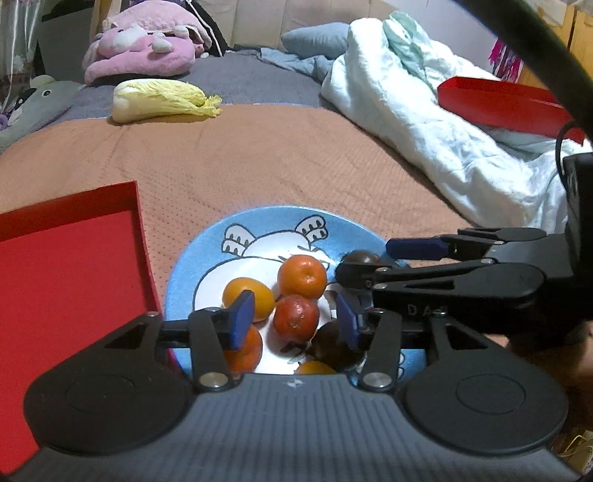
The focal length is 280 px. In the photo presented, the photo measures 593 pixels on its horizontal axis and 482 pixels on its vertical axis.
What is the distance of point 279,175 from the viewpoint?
34.4 cm

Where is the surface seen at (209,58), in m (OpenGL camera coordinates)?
(-0.391, 0.786, -1.018)

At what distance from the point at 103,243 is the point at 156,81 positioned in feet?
1.171

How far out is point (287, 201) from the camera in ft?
1.008

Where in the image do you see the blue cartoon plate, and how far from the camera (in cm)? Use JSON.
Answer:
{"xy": [208, 252], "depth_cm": 21.3}

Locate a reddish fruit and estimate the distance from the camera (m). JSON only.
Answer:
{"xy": [296, 318], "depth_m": 0.171}

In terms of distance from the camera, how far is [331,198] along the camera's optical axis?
1.083 feet

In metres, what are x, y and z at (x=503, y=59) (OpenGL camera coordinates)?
(1.688, 1.426, -1.440)

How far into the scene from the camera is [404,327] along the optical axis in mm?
94

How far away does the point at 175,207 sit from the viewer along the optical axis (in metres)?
0.267

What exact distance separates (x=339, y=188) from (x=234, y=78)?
0.642m

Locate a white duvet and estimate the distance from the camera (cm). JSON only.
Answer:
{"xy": [426, 122], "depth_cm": 41.5}

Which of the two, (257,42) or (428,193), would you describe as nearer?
(428,193)

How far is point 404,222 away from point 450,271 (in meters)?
0.208

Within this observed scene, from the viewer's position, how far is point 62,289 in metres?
0.166

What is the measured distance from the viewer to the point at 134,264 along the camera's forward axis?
0.675 ft

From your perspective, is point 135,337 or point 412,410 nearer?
point 412,410

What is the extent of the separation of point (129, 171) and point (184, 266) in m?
0.200

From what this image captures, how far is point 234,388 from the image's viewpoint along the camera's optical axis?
0.192 ft

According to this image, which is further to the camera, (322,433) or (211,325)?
(211,325)
